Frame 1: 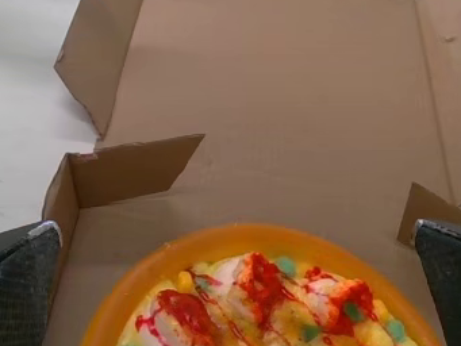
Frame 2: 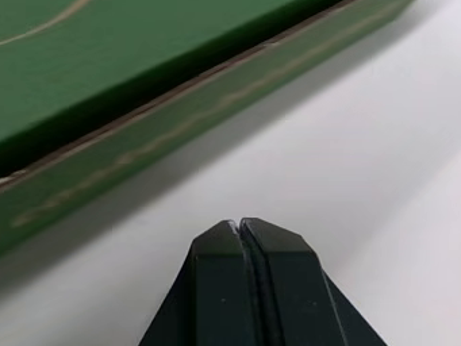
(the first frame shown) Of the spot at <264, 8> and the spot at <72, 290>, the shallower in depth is the spot at <72, 290>.
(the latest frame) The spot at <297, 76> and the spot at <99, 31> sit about 8.5 centimetres from each other.
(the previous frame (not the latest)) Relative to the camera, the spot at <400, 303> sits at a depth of 25.0 centimetres.
